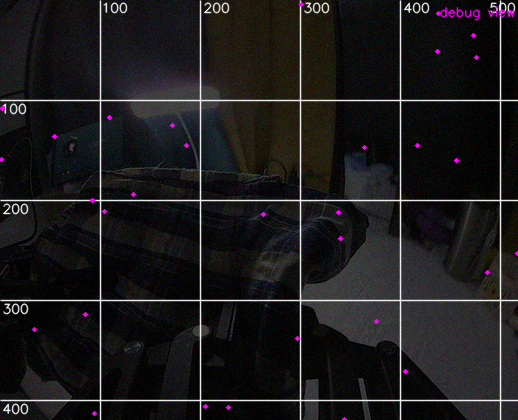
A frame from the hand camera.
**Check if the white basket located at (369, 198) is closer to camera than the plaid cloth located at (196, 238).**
No.

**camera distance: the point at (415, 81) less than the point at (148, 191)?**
No.

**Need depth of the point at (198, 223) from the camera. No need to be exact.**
Roughly 14 centimeters.

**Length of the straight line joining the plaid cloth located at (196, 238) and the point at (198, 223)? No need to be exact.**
Roughly 1 centimeter.

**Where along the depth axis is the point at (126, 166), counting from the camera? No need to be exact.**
Roughly 49 centimeters.

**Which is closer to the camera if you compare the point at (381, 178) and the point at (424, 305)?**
The point at (424, 305).

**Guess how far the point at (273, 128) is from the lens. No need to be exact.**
Roughly 49 centimeters.

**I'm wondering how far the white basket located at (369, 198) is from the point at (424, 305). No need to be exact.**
Roughly 23 centimeters.

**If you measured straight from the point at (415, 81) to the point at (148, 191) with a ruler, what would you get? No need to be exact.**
Roughly 62 centimeters.

